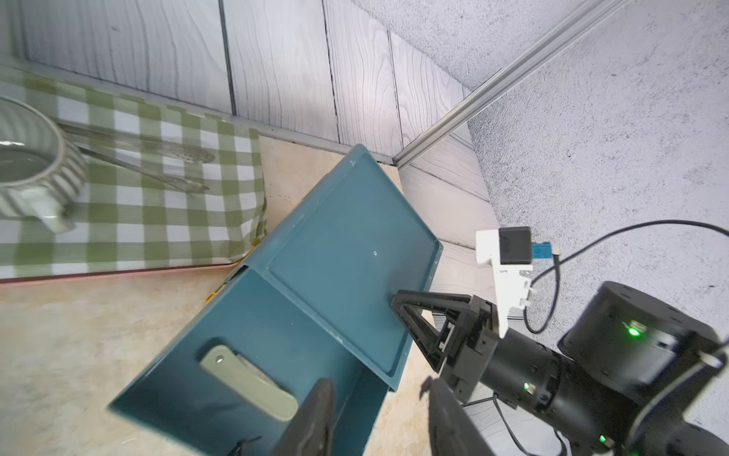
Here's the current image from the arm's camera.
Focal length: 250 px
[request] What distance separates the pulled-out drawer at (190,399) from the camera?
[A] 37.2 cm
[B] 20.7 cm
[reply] [B] 20.7 cm
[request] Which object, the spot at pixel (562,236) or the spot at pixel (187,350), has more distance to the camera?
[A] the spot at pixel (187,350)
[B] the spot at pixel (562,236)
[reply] [B] the spot at pixel (562,236)
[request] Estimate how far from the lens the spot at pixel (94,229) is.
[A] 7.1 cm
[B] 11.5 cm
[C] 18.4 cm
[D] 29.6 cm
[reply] [D] 29.6 cm
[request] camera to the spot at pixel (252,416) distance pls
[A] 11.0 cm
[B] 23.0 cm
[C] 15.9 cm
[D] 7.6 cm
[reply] [B] 23.0 cm
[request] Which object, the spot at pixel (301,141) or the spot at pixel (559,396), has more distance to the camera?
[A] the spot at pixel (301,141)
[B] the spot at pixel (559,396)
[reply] [A] the spot at pixel (301,141)
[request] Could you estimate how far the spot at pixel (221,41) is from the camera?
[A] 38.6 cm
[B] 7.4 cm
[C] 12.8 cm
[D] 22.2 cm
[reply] [A] 38.6 cm
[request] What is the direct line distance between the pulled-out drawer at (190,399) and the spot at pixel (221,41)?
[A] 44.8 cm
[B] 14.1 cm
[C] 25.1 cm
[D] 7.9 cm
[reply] [A] 44.8 cm
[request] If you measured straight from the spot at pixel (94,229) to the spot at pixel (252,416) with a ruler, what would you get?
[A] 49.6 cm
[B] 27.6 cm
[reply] [B] 27.6 cm
